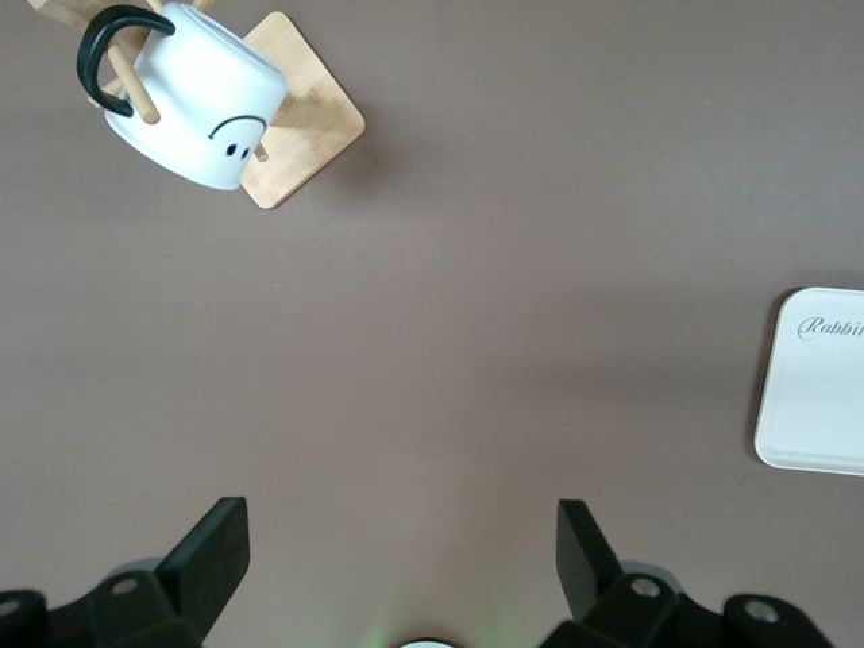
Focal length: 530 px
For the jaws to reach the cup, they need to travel 4.8 in to the left, 7.5 in up and 6.6 in forward.
